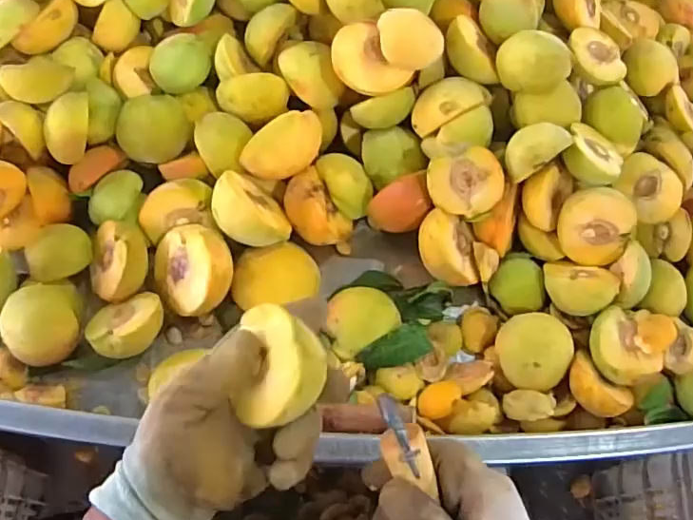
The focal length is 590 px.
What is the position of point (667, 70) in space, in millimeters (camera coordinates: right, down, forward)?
(341, -192, 521)

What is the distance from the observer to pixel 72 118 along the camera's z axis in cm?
42.8

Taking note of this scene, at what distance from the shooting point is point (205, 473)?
291 mm

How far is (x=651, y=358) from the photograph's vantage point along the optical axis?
0.421 metres

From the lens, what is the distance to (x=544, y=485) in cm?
80.7

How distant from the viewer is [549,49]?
0.431m

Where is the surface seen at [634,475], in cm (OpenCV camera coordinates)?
(40.2, 29.1, 69.3)

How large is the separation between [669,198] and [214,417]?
0.416 meters

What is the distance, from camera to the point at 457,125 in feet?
1.471

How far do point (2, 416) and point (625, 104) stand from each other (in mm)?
562

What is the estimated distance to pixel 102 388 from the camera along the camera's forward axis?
0.427 meters

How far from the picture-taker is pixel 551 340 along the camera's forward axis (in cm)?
42.7

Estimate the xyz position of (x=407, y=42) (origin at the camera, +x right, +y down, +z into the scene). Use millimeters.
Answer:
(51, -169, 434)

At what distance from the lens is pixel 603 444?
0.383 meters
